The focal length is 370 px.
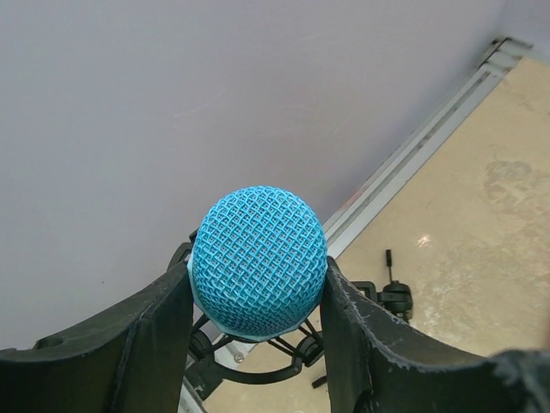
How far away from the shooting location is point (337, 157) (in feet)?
1.618

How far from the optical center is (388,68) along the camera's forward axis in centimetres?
44.6

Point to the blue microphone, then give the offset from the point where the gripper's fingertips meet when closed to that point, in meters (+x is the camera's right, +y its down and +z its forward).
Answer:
[259,249], offset (0.002, -0.013, -0.039)

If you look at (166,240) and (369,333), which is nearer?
(369,333)

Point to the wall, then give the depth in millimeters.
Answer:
[81, 129], 237 millimeters

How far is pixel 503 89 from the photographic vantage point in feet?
1.820

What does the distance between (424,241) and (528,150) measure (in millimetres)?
196

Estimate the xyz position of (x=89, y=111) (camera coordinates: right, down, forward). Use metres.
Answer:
(-0.117, -0.060, 0.234)

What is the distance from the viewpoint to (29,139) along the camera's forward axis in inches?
8.66

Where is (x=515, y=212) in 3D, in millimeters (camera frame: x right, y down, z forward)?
(314, 7, 476)

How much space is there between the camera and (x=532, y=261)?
44.6cm

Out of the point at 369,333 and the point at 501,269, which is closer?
the point at 369,333

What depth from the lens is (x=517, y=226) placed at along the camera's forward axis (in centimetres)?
46.7

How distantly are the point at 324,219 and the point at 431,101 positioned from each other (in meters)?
0.260

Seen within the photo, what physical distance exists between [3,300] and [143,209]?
0.393 ft

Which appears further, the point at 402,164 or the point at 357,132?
the point at 402,164

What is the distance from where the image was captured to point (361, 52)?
15.36 inches

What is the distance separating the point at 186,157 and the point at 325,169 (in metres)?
0.225

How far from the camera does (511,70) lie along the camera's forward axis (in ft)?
1.847
